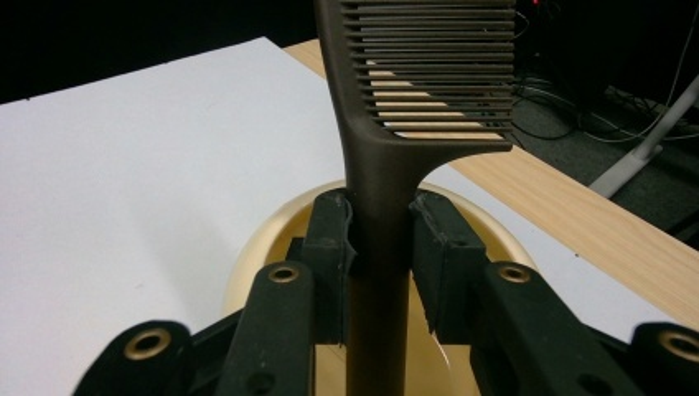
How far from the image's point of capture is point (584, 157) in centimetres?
132.8

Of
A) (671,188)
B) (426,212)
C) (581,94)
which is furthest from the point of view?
(581,94)

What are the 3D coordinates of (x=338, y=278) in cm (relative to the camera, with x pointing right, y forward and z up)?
(-0.2, 7.4, -1.7)

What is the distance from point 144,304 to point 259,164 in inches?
5.02

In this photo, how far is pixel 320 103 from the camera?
34.5 centimetres

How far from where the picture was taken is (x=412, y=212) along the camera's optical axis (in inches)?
3.67

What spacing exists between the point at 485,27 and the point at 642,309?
0.21 metres

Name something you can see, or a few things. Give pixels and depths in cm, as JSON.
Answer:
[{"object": "dark comb", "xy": [388, 165], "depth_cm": 9.0}]

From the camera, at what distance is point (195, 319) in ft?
0.64

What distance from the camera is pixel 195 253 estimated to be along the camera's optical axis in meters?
0.22

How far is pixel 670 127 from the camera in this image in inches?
45.85

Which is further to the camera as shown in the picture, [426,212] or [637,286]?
[637,286]

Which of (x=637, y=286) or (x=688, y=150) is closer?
(x=637, y=286)

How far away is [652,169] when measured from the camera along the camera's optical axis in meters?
1.29

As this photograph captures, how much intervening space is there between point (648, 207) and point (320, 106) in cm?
131.5

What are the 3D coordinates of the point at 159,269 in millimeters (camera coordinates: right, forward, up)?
(-114, 214, -43)

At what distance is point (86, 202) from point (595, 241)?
1.210 feet

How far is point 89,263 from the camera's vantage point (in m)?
0.21
